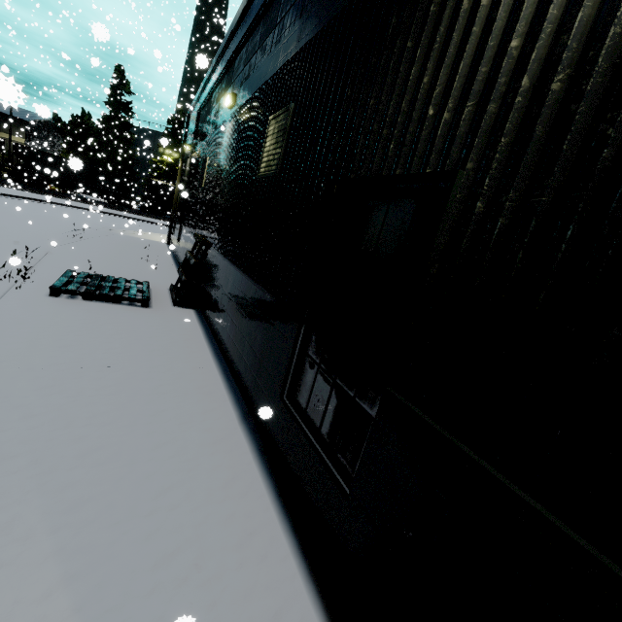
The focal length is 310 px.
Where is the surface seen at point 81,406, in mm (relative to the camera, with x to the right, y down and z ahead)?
(-2760, 1149, 3734)

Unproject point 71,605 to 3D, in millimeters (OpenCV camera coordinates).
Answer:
(-1526, 1879, 1981)

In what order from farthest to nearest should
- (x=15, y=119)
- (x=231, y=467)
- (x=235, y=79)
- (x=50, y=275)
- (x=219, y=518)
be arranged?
(x=15, y=119)
(x=235, y=79)
(x=50, y=275)
(x=231, y=467)
(x=219, y=518)

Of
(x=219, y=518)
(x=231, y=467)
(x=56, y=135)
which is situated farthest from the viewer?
(x=56, y=135)

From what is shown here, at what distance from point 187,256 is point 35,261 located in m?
4.14

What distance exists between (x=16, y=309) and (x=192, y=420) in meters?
4.51

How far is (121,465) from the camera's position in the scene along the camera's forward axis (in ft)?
10.2

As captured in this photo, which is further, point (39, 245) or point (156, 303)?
point (39, 245)

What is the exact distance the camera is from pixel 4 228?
13141 millimetres

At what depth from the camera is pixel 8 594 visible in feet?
6.41

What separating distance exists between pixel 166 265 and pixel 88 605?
12842mm

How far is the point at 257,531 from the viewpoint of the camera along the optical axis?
2.81m

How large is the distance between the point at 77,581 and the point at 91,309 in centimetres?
582

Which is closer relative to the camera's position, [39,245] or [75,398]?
[75,398]

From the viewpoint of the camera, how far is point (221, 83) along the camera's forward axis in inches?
440

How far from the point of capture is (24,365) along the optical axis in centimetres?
421

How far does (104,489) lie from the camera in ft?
9.20

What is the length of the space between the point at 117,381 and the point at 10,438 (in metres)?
1.40

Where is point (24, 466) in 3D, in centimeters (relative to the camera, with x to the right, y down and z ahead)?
(-258, 141, 280)

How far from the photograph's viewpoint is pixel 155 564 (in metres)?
2.33

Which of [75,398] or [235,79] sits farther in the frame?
[235,79]

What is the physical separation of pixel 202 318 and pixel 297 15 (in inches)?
252

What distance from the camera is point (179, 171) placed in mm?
18844
